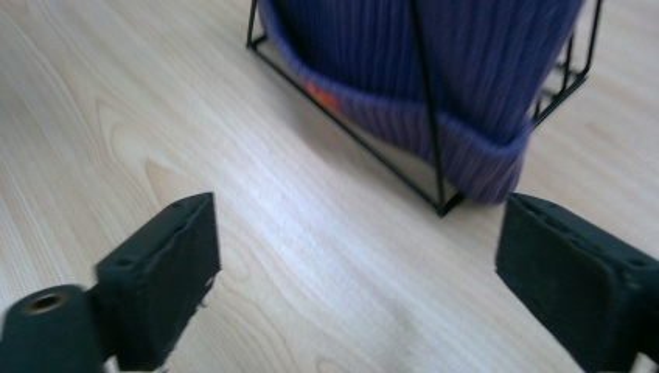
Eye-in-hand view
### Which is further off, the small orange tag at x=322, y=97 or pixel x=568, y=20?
The small orange tag at x=322, y=97.

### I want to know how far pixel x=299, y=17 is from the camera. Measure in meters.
0.198 m.

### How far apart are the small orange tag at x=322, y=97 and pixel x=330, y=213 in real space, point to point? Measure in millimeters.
66 mm.

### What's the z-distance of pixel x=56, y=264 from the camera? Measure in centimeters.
18.2 cm.

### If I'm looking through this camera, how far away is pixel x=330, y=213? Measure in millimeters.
194 mm.

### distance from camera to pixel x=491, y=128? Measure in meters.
0.140 m.

